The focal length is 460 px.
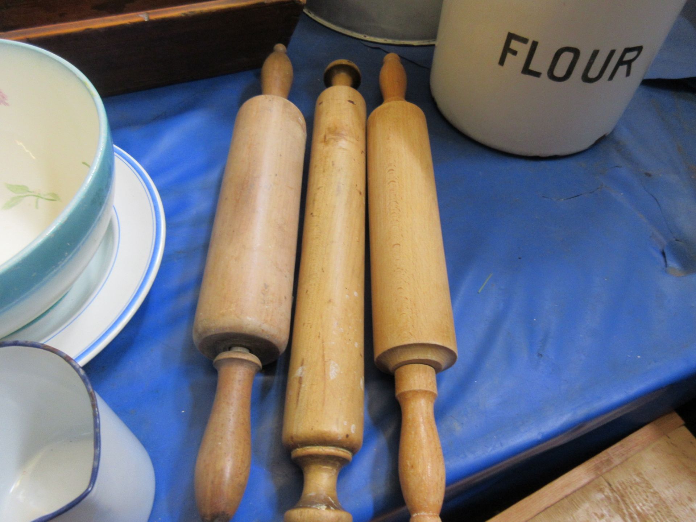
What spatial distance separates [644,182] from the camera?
1.72ft

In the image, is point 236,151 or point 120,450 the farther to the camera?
point 236,151

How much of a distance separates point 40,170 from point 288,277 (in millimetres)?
259

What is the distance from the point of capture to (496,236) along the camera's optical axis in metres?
0.47

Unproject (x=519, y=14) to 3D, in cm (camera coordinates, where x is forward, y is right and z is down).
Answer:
(42, 15, -22)

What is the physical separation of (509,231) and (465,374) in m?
0.17

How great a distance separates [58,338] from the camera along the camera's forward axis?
1.05 feet

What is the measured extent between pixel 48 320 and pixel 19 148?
0.20 meters

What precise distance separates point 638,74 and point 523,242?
0.66 feet

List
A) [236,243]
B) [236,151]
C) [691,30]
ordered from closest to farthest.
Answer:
1. [236,243]
2. [236,151]
3. [691,30]

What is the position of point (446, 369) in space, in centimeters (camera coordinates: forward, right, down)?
(37, 8, 9)

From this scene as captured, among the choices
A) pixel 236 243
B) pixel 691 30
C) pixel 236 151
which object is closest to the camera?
pixel 236 243

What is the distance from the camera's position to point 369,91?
23.8 inches

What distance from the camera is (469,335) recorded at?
0.40 metres

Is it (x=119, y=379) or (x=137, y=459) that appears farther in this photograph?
(x=119, y=379)

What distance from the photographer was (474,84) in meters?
0.50

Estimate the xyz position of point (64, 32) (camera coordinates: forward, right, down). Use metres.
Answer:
(0.47, -0.29, -0.23)

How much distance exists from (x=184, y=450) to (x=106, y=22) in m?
0.43

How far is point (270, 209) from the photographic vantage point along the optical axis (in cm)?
38

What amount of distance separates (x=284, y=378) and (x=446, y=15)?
41cm

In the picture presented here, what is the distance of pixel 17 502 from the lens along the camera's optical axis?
0.29 meters

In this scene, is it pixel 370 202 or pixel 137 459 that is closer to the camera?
pixel 137 459

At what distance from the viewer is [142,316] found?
0.40 meters
